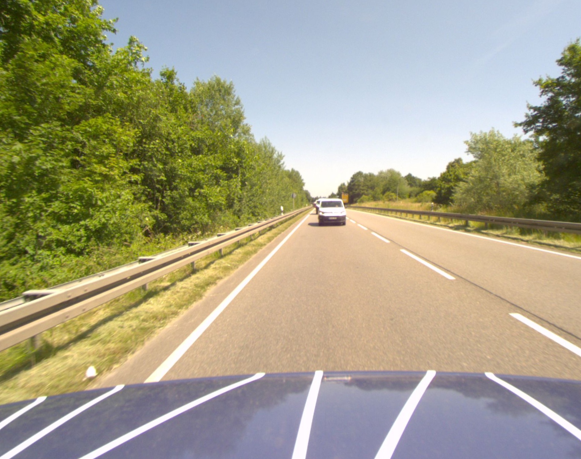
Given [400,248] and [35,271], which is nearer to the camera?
[35,271]

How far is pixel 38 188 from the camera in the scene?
27.5ft

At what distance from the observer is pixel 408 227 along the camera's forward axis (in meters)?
18.3

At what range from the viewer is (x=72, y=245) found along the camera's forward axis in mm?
8426

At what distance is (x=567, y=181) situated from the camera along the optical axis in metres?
14.5

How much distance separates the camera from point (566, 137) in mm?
12822

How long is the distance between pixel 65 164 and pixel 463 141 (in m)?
22.9

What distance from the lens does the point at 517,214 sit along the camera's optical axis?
684 inches

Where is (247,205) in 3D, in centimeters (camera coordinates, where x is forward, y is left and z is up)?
(2200, 269, 164)

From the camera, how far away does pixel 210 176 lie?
19.1 metres

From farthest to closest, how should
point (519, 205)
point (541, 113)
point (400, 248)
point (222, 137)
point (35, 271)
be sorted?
point (222, 137) > point (519, 205) > point (541, 113) > point (400, 248) > point (35, 271)

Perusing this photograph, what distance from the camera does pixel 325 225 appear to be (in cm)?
2187

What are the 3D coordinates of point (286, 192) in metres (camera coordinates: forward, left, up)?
(41.40, 0.33, 4.64)

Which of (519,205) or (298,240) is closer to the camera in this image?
(298,240)

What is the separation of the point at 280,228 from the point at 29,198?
44.1 ft

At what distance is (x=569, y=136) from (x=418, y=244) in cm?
852

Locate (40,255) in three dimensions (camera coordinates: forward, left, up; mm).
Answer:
(8398, 5789, -570)

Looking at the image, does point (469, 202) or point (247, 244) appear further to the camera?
point (469, 202)

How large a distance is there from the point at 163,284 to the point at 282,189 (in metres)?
29.0

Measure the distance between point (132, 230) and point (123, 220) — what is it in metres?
1.03

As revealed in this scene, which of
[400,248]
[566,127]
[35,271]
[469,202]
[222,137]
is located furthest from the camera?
[469,202]

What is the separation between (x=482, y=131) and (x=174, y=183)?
20.6 m

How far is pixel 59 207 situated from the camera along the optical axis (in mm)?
8486
